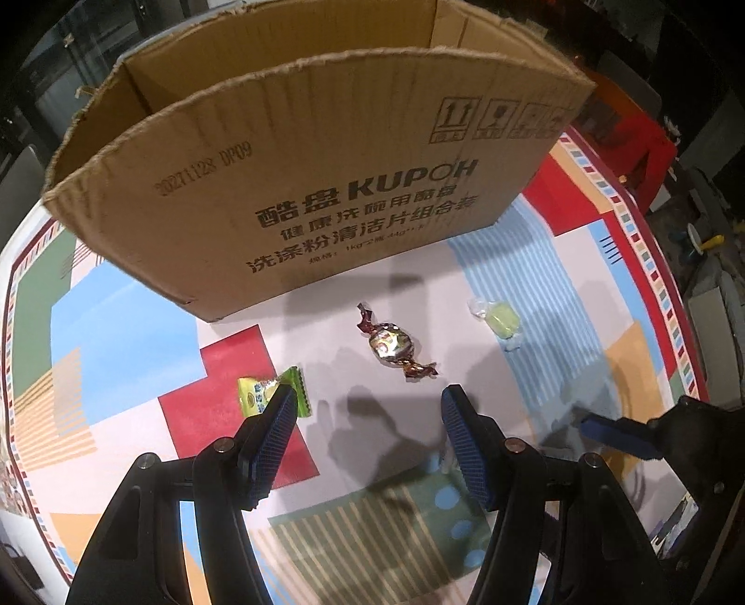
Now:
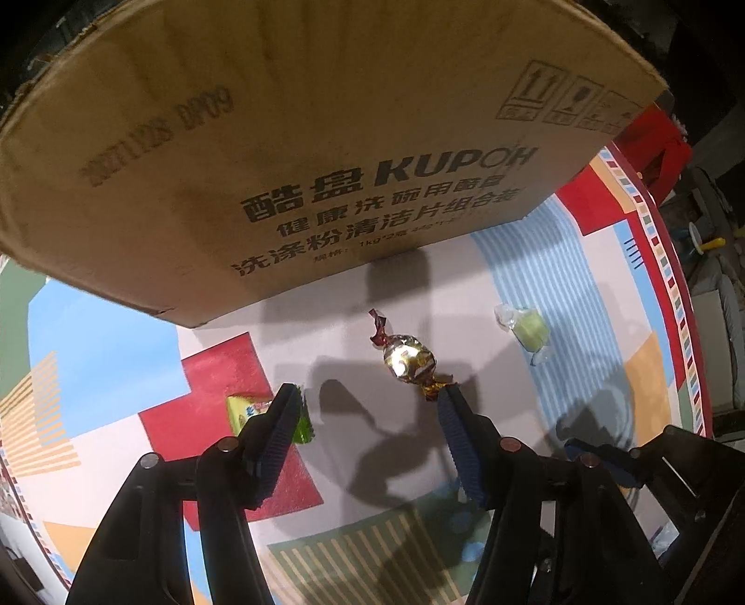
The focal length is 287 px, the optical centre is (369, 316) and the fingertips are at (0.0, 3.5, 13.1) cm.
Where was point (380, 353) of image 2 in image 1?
[366, 338]
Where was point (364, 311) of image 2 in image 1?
[353, 305]
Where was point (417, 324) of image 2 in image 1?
[399, 315]
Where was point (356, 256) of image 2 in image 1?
[345, 260]
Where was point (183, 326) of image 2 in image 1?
[203, 319]
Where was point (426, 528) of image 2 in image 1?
[414, 502]
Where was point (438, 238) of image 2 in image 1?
[418, 244]
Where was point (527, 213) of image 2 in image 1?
[497, 219]
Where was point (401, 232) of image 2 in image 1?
[379, 238]
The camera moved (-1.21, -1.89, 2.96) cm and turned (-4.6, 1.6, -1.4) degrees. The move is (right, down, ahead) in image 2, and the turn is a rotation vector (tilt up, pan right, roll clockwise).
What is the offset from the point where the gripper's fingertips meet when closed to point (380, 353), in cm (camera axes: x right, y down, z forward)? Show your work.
In image 1: (366, 338)
Lens distortion: small
With the camera's turn undone = (366, 338) rotated by (4.6, -1.6, 1.4) degrees = (358, 315)
Shift in y = 315 - 353 = -38 px
Pixels from centre = 315 - 316 = -1 px
Depth = (focal length · move down - pixels from centre · move ahead) / shift = (287 · (-1.89) - (-1) · 2.96) / (-38) = (-542.43 - (-2.96)) / (-38) = -539.47 / (-38) = 14.2 cm
Right of the camera = (x - centre x) · depth / focal length = (380 - 369) · 14.2 / 287 = 0.5 cm
Down from the camera = (y - centre y) · depth / focal length = (353 - 316) · 14.2 / 287 = 1.8 cm
Offset = (right, down, depth) - fingertips = (0.5, 1.8, 14.2) - (0.0, 3.5, 13.1) = (0.5, -1.7, 1.1) cm
If I closed now, would that point be between the fingertips? no
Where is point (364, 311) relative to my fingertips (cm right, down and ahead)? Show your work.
In image 1: (353, 305)
Lens distortion: small
With the camera's turn undone = (353, 305) rotated by (4.6, -1.6, 1.4) degrees = (345, 281)
Shift in y = 281 - 311 = -30 px
Pixels from centre = 281 - 316 = -35 px
Depth = (focal length · move down - pixels from centre · move ahead) / shift = (287 · (-1.89) - (-35) · 2.96) / (-30) = (-542.43 - (-103.6)) / (-30) = -438.83 / (-30) = 14.6 cm
Right of the camera = (x - centre x) · depth / focal length = (364 - 369) · 14.6 / 287 = -0.3 cm
Down from the camera = (y - centre y) · depth / focal length = (311 - 316) · 14.6 / 287 = -0.3 cm
Offset = (right, down, depth) - fingertips = (-0.3, -0.3, 14.6) - (0.0, 3.5, 13.1) = (-0.3, -3.8, 1.5) cm
If I closed now, would that point be between the fingertips? no
